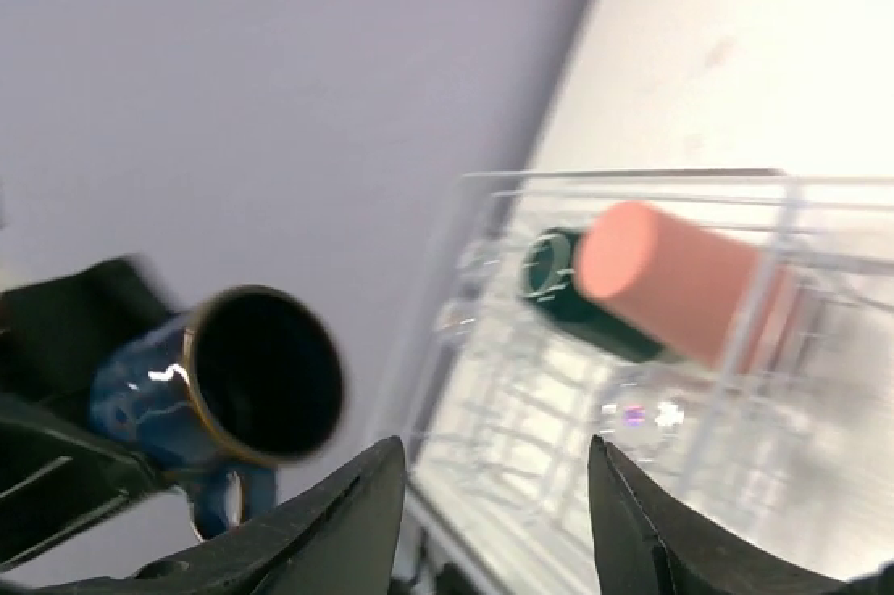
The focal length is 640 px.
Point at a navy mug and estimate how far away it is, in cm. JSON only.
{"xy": [229, 395], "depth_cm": 22.6}
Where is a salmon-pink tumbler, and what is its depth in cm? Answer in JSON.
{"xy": [673, 276], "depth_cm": 35.1}
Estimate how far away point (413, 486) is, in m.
0.800
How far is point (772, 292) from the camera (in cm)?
38.5
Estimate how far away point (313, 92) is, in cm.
67.0
